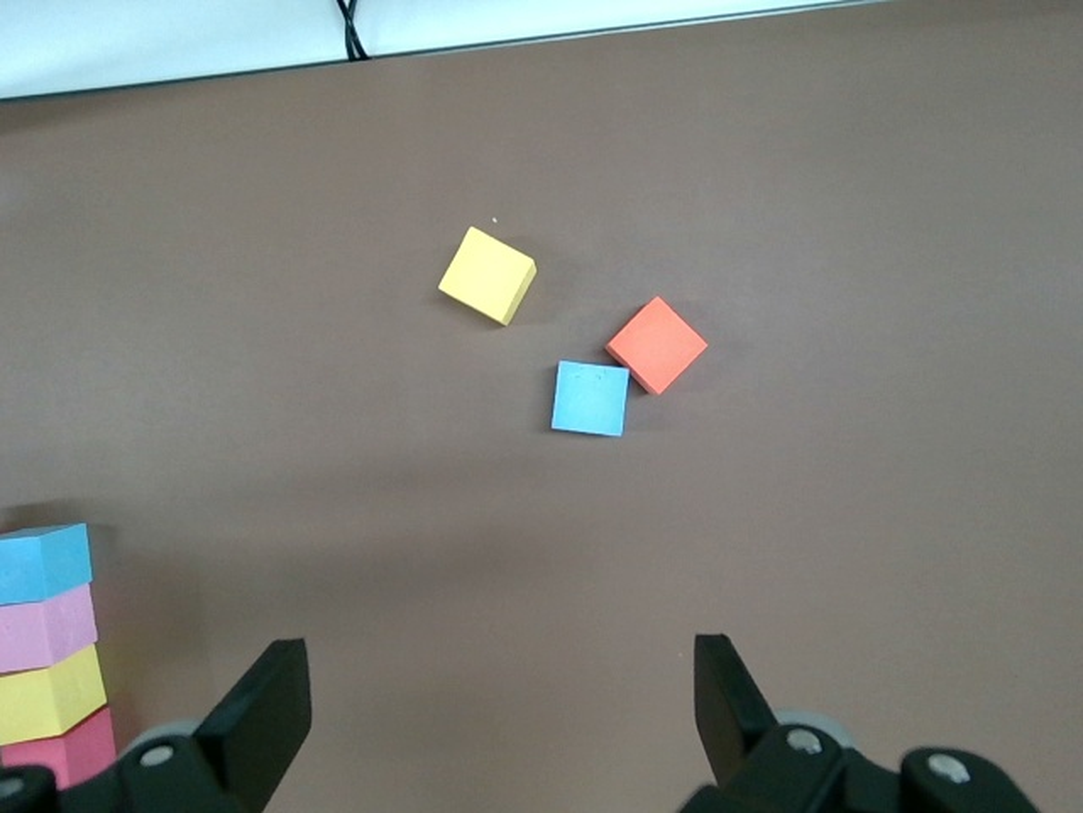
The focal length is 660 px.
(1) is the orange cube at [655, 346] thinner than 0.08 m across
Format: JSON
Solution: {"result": true}
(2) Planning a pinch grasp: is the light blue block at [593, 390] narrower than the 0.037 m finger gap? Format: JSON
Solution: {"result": false}
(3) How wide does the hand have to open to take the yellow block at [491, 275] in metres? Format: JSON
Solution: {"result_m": 0.066}
